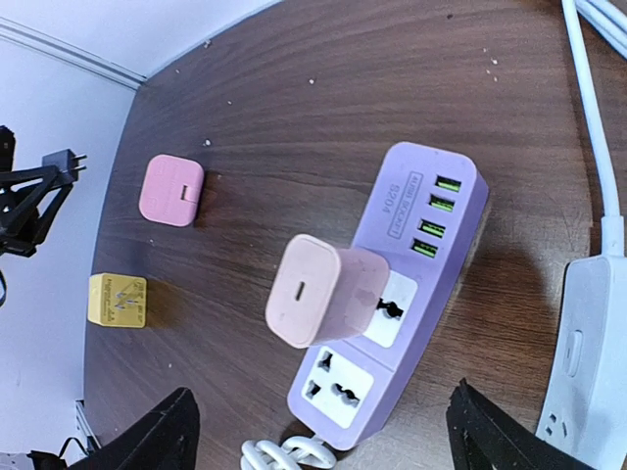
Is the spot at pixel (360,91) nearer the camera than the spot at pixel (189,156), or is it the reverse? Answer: the spot at pixel (360,91)
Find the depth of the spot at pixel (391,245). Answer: 15.3 cm
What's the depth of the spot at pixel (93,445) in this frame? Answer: 43.8 cm
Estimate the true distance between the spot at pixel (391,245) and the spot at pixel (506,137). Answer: 8.8 cm
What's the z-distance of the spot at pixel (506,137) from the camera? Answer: 15.4 cm
